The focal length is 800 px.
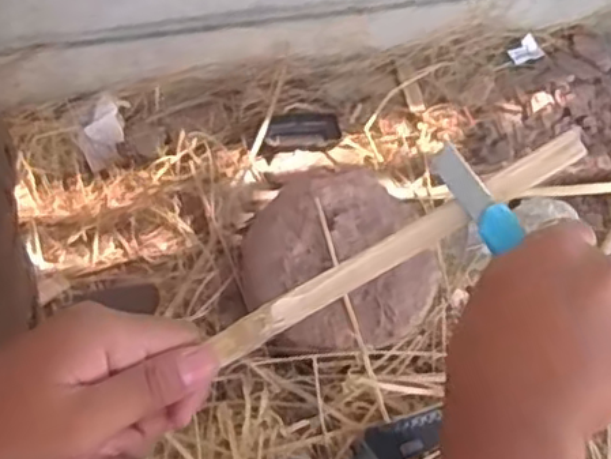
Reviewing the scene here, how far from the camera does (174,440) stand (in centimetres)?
81.2

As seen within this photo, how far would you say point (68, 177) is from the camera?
100.7 cm

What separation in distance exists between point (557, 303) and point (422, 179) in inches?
28.15

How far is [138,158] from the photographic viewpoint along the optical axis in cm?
105.8

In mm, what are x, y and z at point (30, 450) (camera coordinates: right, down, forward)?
(-114, 91, 332)

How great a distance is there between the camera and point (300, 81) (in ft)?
3.68

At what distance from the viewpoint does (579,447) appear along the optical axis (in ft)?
1.13

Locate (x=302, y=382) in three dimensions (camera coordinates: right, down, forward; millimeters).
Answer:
(-3, 165, 868)

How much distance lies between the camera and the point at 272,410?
2.777 feet

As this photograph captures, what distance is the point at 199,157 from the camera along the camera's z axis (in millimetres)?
1012

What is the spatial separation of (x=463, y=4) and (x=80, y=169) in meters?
0.58

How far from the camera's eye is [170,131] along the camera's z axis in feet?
3.49

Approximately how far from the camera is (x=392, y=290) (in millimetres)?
875

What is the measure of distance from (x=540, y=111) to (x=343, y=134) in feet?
0.98

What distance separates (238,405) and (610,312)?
1.831 feet

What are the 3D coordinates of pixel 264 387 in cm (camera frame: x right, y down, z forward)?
(-4.4, 16.9, 85.9)
